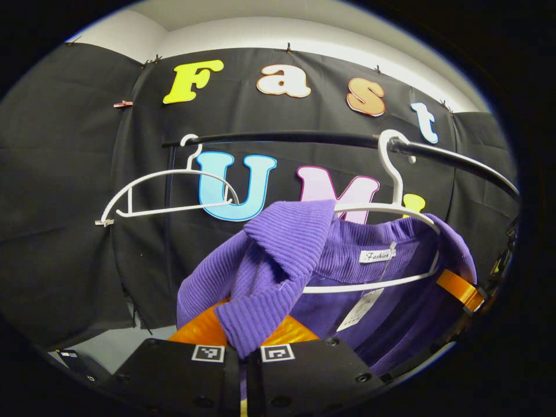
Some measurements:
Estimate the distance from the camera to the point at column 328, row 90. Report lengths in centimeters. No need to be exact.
approximately 65cm
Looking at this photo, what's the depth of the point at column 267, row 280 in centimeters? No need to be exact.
approximately 10cm
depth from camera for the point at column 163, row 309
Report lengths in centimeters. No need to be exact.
approximately 80cm
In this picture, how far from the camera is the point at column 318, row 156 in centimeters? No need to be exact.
approximately 69cm
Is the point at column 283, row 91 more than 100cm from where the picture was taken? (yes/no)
no
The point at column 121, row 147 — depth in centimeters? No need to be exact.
approximately 67cm
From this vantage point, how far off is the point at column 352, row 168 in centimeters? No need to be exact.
approximately 69cm
